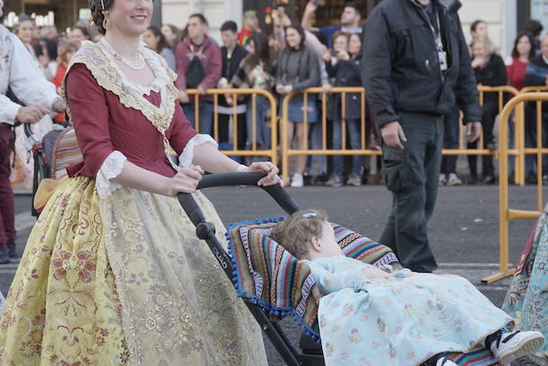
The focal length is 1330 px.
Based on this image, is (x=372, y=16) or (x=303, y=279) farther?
(x=372, y=16)

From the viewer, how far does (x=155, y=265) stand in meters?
4.47

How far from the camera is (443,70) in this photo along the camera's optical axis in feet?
26.9

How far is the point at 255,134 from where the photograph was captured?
49.5 feet

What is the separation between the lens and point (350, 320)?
407cm

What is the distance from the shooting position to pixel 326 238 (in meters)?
4.49

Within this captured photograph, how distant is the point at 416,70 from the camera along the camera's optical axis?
805cm

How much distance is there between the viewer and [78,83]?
181 inches

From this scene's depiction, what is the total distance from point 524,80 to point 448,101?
701cm

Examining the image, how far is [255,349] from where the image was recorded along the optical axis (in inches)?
184

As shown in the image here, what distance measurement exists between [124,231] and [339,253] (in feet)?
2.40

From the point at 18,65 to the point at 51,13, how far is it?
52.0 feet

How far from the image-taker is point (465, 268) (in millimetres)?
9082

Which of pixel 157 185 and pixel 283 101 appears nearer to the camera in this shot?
pixel 157 185

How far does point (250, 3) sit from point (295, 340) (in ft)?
50.1

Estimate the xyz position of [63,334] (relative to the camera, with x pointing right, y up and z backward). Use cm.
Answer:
(-70, -50, -443)

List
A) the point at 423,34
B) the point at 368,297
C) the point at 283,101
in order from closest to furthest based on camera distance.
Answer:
the point at 368,297 → the point at 423,34 → the point at 283,101

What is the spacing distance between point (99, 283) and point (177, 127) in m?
0.81

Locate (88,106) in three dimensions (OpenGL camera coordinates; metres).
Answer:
(-0.64, 0.26, -4.57)

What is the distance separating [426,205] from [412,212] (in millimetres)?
305

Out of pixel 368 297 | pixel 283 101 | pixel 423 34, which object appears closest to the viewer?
pixel 368 297

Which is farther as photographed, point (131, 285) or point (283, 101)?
point (283, 101)

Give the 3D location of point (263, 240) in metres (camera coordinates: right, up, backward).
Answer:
(-0.03, -0.19, -4.32)
